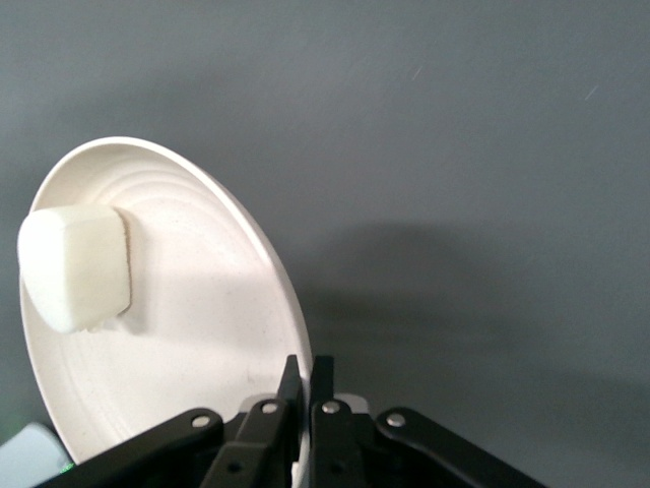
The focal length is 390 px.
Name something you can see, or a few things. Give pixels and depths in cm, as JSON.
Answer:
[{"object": "bun", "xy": [74, 266], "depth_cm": 18.3}, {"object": "plate", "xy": [204, 325], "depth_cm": 19.5}]

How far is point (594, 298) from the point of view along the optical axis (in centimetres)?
24.8

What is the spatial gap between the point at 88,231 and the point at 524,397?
0.960 feet

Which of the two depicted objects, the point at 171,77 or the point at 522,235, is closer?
the point at 522,235

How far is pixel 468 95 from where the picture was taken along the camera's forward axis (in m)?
0.257

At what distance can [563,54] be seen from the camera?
0.232 meters

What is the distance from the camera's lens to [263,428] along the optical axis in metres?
0.108

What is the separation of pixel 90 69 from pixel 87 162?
284mm

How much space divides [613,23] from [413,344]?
23.7 cm

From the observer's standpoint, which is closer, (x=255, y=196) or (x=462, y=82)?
(x=462, y=82)

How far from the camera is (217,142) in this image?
13.76 inches

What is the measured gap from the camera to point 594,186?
0.778 ft

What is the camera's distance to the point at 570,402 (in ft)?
0.867

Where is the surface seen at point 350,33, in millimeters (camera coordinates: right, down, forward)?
(17, -154, 283)

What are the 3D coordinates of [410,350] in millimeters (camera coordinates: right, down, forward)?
(64, 81, 304)

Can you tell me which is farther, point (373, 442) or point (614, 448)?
point (614, 448)

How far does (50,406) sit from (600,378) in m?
0.342

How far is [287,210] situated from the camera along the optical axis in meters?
0.330
